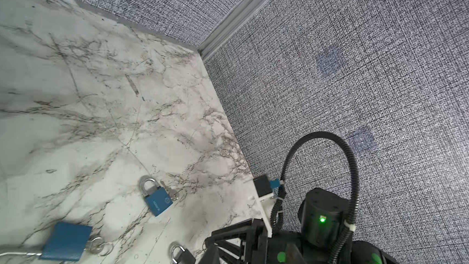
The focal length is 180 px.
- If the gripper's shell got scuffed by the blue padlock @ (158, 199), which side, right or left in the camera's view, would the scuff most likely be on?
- Left.
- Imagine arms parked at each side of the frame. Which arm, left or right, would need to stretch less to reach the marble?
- Left.
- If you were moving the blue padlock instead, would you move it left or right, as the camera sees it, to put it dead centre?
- Right.
